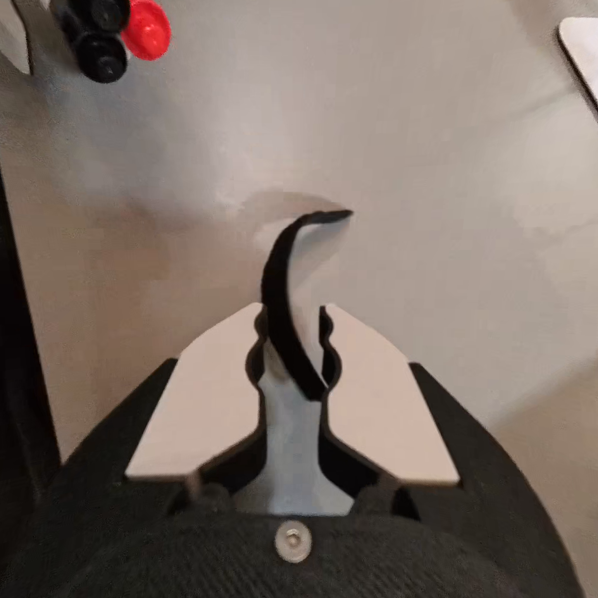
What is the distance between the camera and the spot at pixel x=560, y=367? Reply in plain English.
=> In camera coordinates, the spot at pixel x=560, y=367 has a depth of 209mm.
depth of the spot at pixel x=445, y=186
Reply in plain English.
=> Measured from the camera, the spot at pixel x=445, y=186 is 236mm away.
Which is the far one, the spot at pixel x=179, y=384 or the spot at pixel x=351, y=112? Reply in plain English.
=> As for the spot at pixel x=179, y=384 and the spot at pixel x=351, y=112, the farther away is the spot at pixel x=351, y=112.
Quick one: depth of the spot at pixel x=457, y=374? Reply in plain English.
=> The distance from the camera to the spot at pixel x=457, y=374 is 190mm.
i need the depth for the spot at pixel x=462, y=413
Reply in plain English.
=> The distance between the lens and the spot at pixel x=462, y=413 is 77mm.
